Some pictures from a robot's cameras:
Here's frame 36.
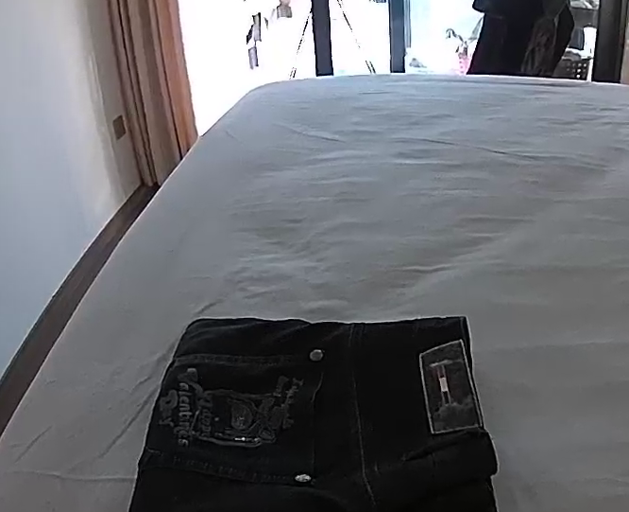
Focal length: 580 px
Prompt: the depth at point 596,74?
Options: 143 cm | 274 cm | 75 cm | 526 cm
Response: 274 cm

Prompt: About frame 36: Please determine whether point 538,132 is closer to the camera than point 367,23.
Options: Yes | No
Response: Yes

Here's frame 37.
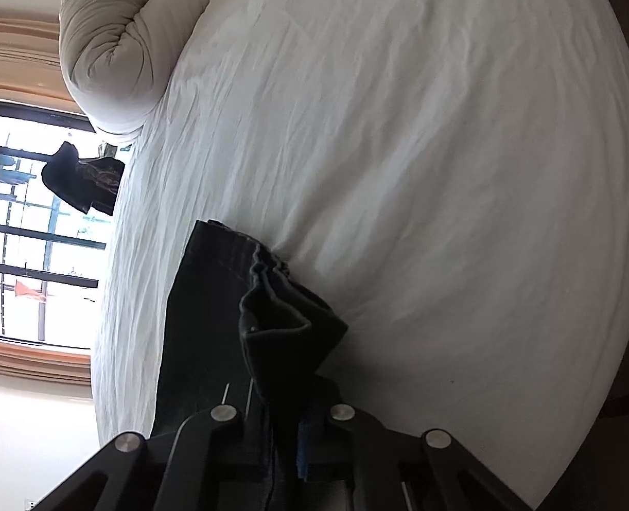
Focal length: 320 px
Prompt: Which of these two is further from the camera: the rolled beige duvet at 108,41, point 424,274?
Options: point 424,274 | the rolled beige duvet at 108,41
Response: the rolled beige duvet at 108,41

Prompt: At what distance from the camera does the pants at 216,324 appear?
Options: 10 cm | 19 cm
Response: 19 cm

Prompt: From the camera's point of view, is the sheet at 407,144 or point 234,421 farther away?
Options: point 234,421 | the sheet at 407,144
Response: the sheet at 407,144

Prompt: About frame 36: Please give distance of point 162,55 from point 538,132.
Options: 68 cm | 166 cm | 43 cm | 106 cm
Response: 166 cm

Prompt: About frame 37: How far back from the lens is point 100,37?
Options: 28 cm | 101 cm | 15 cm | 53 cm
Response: 53 cm

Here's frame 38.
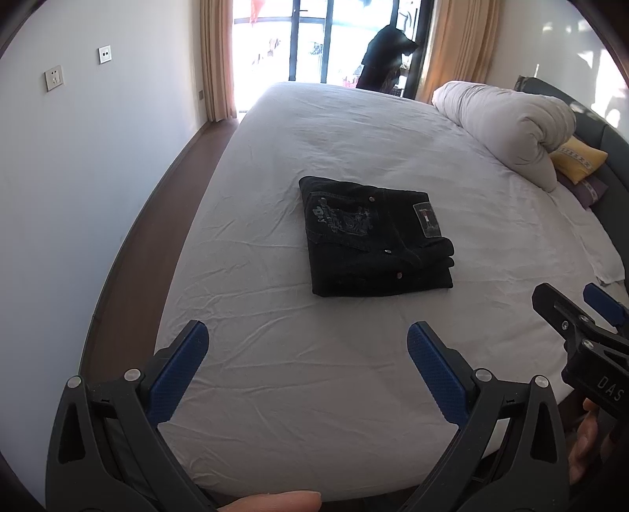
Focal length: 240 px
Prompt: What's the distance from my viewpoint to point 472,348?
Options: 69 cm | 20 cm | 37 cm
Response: 20 cm

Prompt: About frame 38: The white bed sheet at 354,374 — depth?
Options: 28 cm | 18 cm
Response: 18 cm

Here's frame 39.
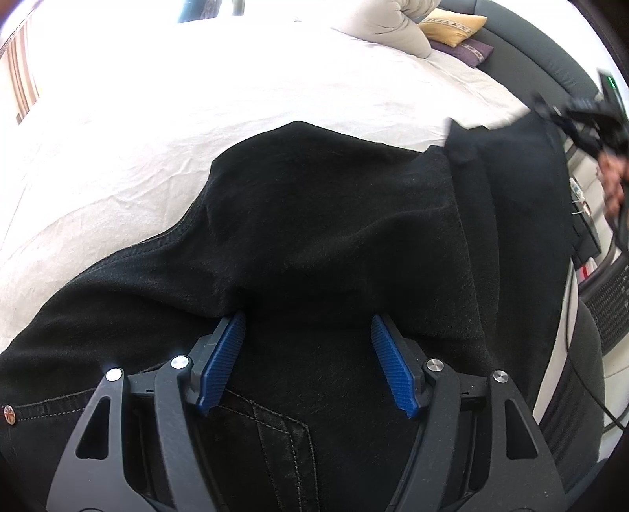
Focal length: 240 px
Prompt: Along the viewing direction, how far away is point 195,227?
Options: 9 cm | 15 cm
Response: 15 cm

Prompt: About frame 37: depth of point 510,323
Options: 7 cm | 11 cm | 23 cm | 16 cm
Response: 7 cm

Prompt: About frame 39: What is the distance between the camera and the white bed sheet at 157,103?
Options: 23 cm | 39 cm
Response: 23 cm

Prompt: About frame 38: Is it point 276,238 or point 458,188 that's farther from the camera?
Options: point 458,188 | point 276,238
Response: point 458,188

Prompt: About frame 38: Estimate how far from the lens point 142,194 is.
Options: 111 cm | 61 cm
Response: 111 cm

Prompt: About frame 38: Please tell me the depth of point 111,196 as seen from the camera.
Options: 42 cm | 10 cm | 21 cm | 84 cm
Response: 84 cm

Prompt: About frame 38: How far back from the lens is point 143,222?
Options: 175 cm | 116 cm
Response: 116 cm

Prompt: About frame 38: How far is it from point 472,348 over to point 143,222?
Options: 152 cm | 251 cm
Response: 152 cm

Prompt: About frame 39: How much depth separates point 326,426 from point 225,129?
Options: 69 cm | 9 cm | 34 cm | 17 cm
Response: 9 cm

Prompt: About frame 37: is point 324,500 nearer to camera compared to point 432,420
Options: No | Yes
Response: No

